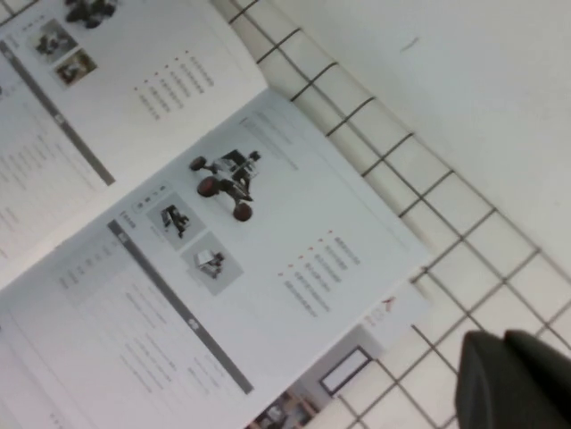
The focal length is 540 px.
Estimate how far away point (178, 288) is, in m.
0.428
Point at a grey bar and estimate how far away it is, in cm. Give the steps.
Pixel: (181, 308)
Endpoints: (109, 222), (250, 391)
Apparent span = sqrt((250 - 109)^2 + (391 - 222)^2) = 220 px
Real span: about 17.1 cm
Distance from the camera = focal length * real span / apparent span = 540 * 17.1 / 220 = 42.0 cm
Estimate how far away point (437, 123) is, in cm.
43.7
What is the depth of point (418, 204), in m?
0.472
